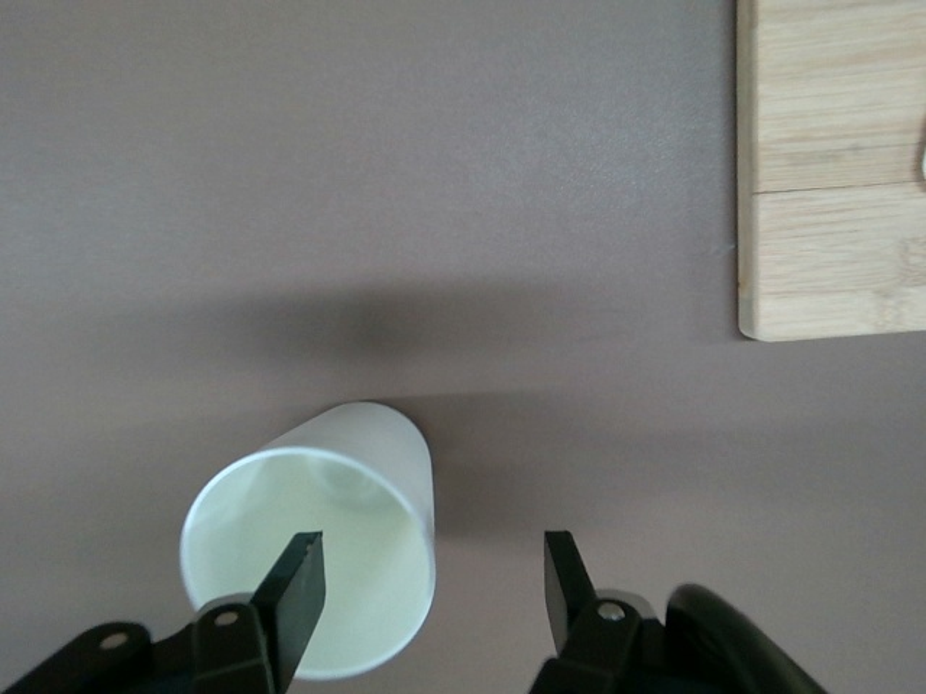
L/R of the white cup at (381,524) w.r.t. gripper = left
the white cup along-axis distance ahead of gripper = 6.6 cm
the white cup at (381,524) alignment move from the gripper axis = left by 2.4 cm, down by 2.0 cm
